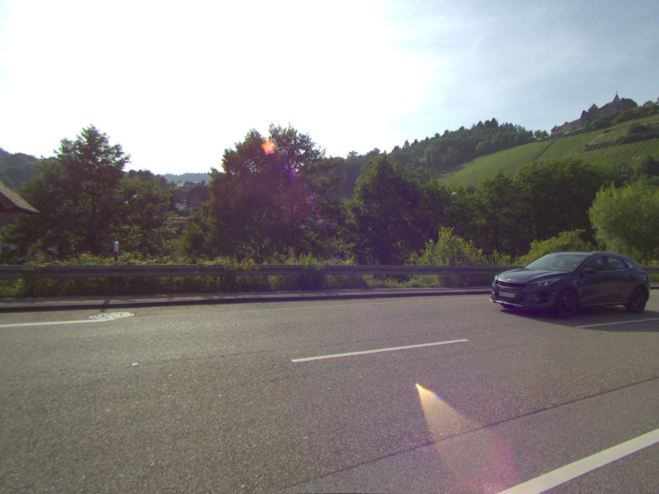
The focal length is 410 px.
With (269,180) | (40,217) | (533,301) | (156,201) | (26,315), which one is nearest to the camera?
(26,315)

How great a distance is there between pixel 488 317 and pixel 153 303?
7.39 metres

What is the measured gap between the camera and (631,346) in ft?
20.0

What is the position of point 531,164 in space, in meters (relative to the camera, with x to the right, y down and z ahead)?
(30.17, -11.91, 59.50)

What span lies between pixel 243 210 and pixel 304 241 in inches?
361

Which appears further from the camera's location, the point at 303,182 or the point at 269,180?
the point at 303,182

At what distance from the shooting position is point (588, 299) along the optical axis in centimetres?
943

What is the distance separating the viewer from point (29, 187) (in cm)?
1956

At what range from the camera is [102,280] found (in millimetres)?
10725

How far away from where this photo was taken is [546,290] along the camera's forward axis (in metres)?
9.56

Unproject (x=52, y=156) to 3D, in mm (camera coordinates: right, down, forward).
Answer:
(-14680, -4635, 22128)

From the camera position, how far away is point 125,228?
24.4m

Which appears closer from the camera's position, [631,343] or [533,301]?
[631,343]

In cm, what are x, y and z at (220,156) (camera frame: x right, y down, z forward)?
(-806, -641, 3036)

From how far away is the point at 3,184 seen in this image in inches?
449

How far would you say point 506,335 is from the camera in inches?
262

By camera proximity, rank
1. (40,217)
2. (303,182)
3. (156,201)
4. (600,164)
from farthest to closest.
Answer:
(600,164), (303,182), (156,201), (40,217)

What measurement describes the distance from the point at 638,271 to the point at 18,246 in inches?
1063

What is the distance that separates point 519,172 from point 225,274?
58.6 meters

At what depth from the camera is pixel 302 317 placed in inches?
313

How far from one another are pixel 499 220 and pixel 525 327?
53221 millimetres

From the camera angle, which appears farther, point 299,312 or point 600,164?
point 600,164

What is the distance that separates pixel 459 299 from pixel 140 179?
20.9 metres
